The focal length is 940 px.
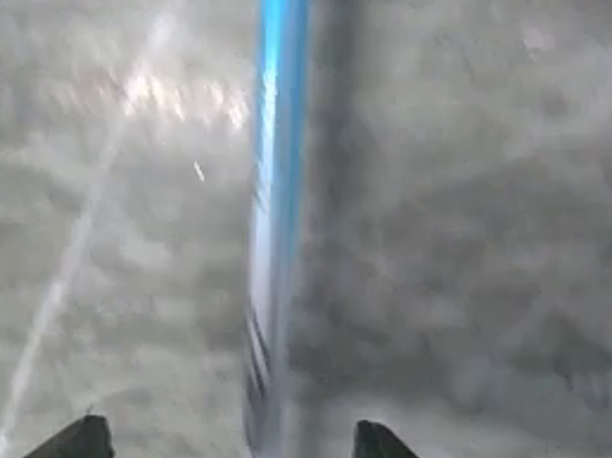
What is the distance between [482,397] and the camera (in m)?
0.162

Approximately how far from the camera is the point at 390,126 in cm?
14.7

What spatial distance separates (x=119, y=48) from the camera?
152 mm

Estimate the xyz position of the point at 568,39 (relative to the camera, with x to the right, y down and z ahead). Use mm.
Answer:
(37, -26, 137)

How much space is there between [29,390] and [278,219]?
7.4 cm

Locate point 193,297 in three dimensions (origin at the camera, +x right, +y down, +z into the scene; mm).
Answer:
(-20, 13, 167)

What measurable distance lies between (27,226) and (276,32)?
0.210ft

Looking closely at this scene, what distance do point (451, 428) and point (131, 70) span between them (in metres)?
0.083

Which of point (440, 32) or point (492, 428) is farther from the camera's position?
point (492, 428)

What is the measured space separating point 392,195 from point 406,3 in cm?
3.0

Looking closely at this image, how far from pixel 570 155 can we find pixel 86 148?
0.079 metres

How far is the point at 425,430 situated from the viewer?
6.57 inches

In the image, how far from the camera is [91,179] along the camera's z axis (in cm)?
16.3

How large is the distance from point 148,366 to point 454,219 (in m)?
0.065

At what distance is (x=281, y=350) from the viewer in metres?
0.152

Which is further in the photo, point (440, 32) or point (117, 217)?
point (117, 217)

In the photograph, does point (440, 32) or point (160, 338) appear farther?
point (160, 338)

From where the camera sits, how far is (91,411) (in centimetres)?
18.3

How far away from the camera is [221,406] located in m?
0.175

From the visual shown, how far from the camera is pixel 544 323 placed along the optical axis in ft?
0.506

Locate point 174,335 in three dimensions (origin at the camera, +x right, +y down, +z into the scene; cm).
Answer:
(-2.4, 2.0, 17.1)
